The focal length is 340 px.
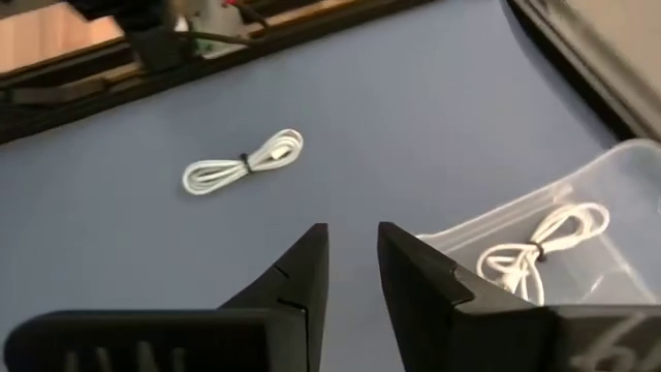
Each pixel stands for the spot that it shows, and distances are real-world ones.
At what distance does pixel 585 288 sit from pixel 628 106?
0.171 m

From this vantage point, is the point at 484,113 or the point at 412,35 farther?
the point at 412,35

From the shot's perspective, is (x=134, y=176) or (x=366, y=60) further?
(x=366, y=60)

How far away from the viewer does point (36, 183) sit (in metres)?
0.300

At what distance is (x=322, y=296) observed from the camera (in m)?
0.080

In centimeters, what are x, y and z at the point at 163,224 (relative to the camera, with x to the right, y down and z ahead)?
(-13.9, 3.5, 28.2)

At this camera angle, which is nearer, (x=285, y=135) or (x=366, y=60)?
(x=285, y=135)

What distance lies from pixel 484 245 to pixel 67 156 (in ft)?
1.231

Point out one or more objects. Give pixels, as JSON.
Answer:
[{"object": "clear bin", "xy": [620, 177]}, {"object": "white cable", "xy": [243, 163]}]

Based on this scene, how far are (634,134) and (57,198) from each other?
0.506 metres

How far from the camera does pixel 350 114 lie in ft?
1.040

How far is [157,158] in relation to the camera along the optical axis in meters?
0.306

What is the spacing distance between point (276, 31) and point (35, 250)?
0.959 feet

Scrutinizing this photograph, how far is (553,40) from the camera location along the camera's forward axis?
1.070 feet

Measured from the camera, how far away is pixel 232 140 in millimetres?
310

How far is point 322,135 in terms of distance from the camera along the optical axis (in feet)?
1.013

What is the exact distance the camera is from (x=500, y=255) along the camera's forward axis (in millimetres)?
253

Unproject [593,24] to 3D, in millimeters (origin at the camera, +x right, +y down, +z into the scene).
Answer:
(265, -158, 331)
